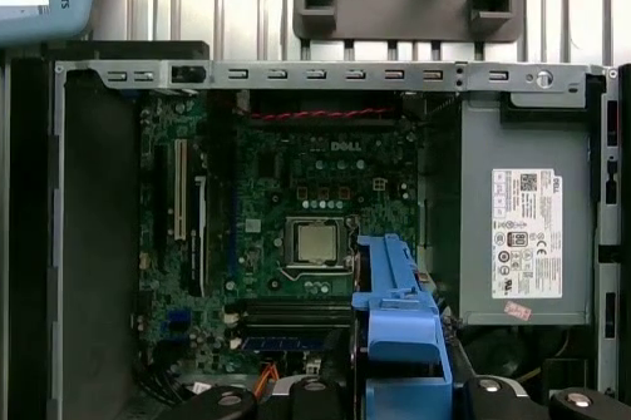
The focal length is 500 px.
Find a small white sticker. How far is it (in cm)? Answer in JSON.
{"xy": [526, 226], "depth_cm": 29.6}
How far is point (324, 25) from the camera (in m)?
0.432
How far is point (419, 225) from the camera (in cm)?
44.0
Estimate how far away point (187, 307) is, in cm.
43.0
